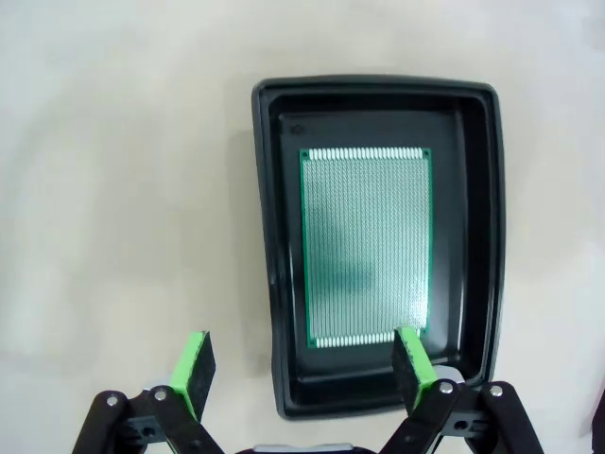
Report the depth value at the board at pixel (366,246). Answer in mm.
200 mm.
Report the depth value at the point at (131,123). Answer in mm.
185 mm.
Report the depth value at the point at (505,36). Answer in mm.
184 mm.
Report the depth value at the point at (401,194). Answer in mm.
196 mm.
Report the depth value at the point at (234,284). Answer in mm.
201 mm.
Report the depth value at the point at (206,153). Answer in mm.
190 mm.
